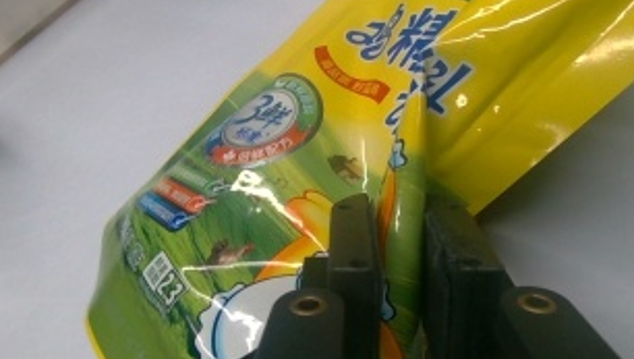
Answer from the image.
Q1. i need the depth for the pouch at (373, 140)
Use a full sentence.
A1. In this image, the depth of the pouch at (373, 140) is roughly 11.7cm.

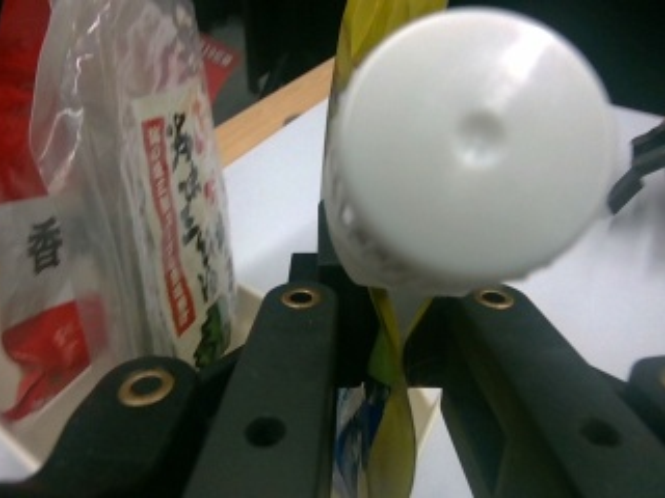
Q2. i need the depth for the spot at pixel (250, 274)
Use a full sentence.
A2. In this image, the depth of the spot at pixel (250, 274) is roughly 37.3cm.

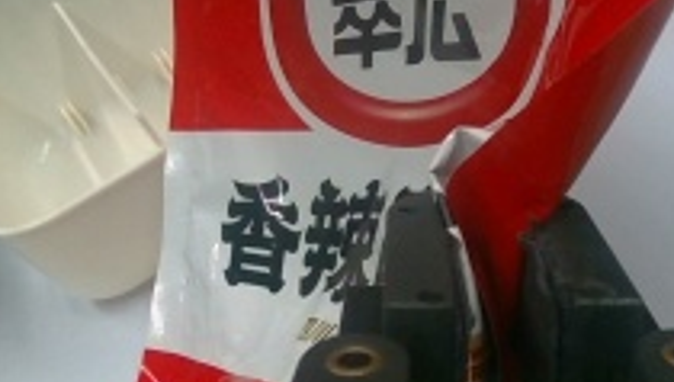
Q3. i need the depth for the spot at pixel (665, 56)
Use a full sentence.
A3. In this image, the depth of the spot at pixel (665, 56) is roughly 26.3cm.

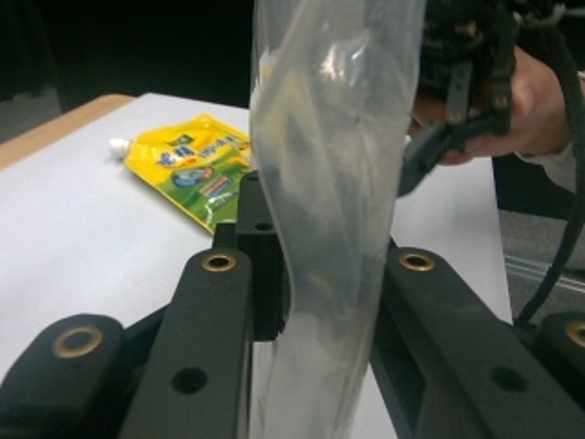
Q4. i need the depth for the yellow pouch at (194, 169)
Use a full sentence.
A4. In this image, the depth of the yellow pouch at (194, 169) is roughly 40.5cm.

